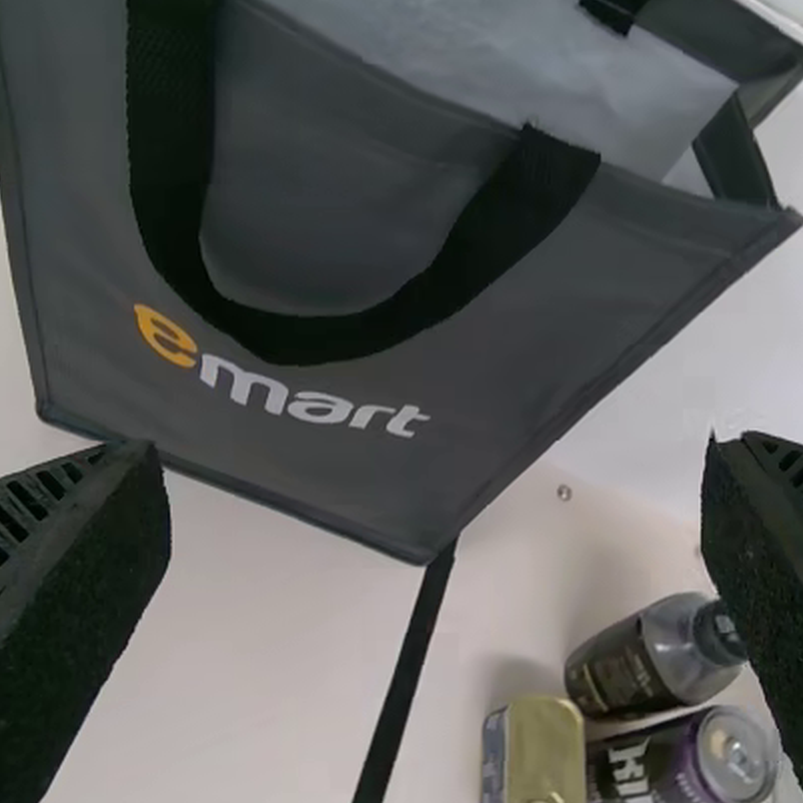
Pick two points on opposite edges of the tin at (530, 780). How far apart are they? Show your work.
Physical span ≈ 6.8 cm
Endpoints: (481, 780), (585, 780)
Span in the image = 585 − 481 = 104 px
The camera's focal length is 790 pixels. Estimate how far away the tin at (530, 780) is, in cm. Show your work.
Distance from the camera = focal length × physical span / span in the image = 790 × 6.8 / 104 = 51.7 cm
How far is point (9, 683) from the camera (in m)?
0.075
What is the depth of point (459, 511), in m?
0.510
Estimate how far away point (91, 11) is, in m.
0.247
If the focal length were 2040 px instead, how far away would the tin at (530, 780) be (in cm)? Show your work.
Distance from the camera = focal length × physical span / span in the image = 2040 × 6.8 / 104 = 133.4 cm
